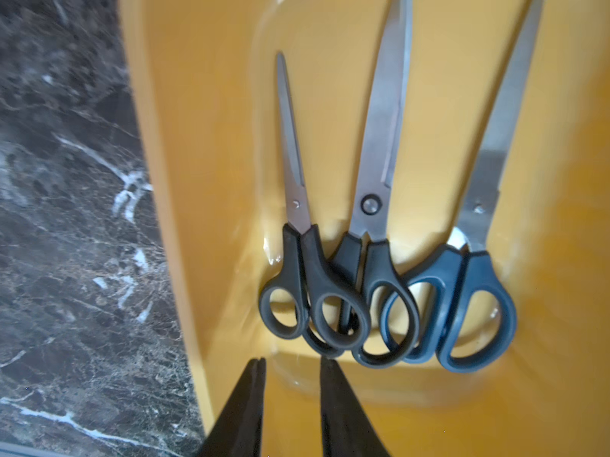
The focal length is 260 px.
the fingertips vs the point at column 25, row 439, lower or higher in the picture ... higher
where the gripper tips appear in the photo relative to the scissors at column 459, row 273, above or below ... below
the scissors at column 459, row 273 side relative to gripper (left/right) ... right
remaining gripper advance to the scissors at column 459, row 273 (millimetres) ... 44
